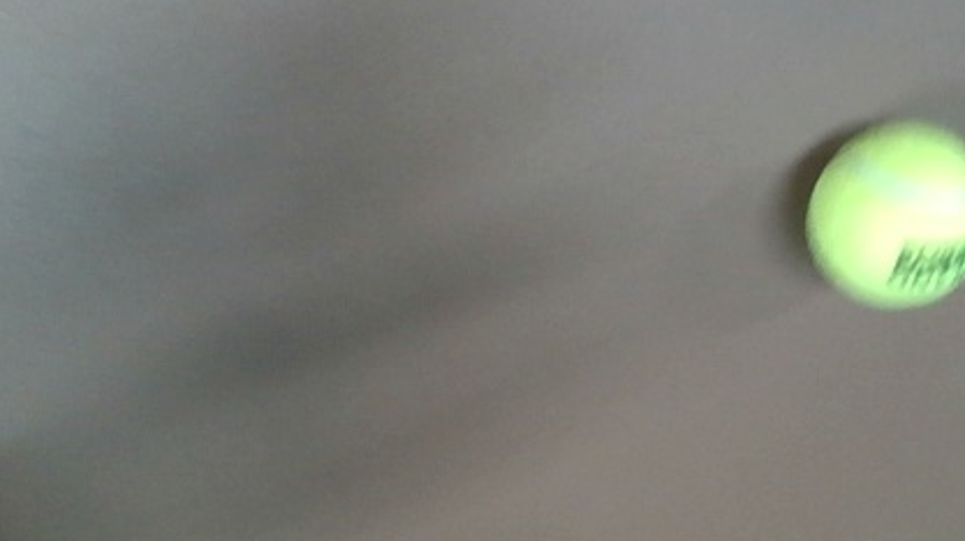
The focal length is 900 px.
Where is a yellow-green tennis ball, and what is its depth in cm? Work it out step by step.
Position in the image: (903, 197)
Opposite edges: (852, 294), (950, 132)
Apparent size = sqrt((950 - 852)^2 + (294 - 132)^2) = 189 px
Real size: about 7.3 cm
Depth = focal length * real size / apparent size = 900 * 7.3 / 189 = 34.8 cm
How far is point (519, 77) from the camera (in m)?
0.352
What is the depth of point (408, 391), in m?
0.407
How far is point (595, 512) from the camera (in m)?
0.442
